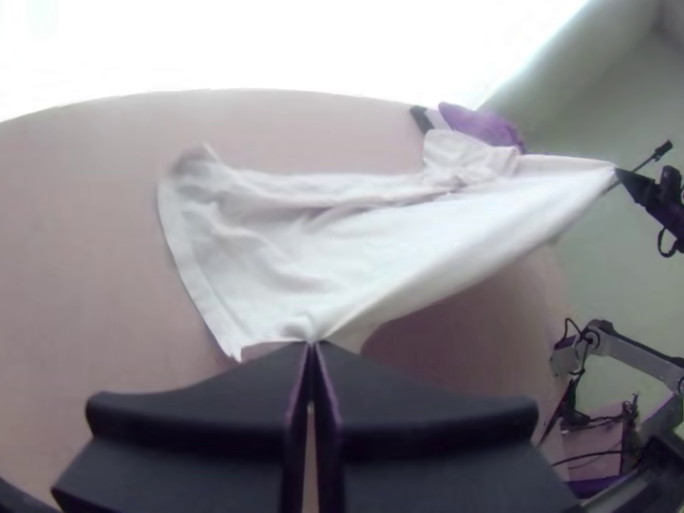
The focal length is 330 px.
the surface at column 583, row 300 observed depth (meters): 1.53
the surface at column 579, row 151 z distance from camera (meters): 1.46
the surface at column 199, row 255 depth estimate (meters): 0.30
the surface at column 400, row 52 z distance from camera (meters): 0.69
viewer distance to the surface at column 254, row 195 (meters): 0.36
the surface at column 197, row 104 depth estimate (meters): 0.39
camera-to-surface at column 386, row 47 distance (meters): 0.65
